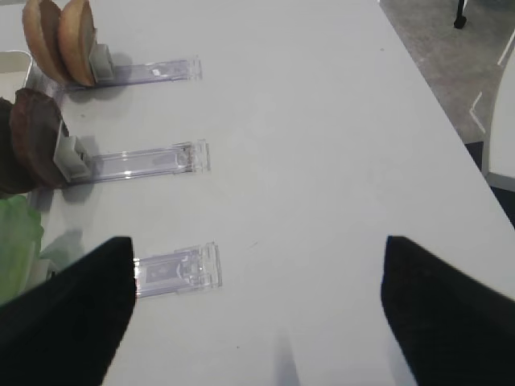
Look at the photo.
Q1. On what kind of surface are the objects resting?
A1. The objects are resting on a smooth, white tabletop.

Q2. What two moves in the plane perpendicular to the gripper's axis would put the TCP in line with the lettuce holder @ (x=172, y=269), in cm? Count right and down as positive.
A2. (-7.4, 12.9)

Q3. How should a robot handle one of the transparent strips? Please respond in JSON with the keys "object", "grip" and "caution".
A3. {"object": "transparent strip", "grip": "hold gently by the edges", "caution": "avoid bending it or scratching the clear surface"}

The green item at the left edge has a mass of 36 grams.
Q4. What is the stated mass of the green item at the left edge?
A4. The stated mass of the green item is 36 grams.

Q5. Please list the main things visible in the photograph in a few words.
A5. Clear plastic strips, white blocks, brown and tan rounded pieces, a green item, white surfaces, black gripper jaws

